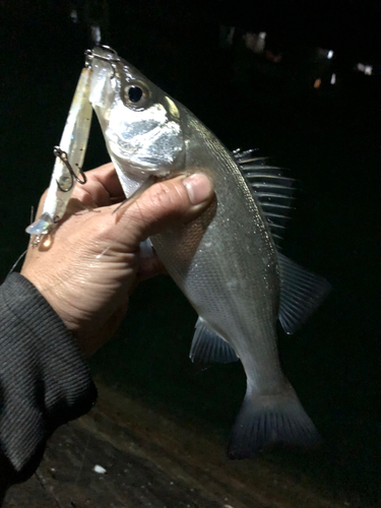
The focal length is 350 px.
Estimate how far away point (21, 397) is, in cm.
18.0
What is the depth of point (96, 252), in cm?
19.9
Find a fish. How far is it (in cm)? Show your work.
Position in the image: (216, 245)
Endpoints: (107, 47), (308, 443)
Size in the image = sqrt((308 - 107)^2 + (443 - 47)^2) = 444 px
True size: about 27.2 cm
Depth = focal length * true size / size in the image = 350 * 27.2 / 444 = 21.4 cm
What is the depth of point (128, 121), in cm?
19.8
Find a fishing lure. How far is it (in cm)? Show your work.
Position in the image: (66, 159)
Endpoints: (38, 242), (90, 69)
Size in the image = sqrt((90 - 38)^2 + (242 - 69)^2) = 181 px
True size: about 10.3 cm
Depth = focal length * true size / size in the image = 350 * 10.3 / 181 = 19.9 cm
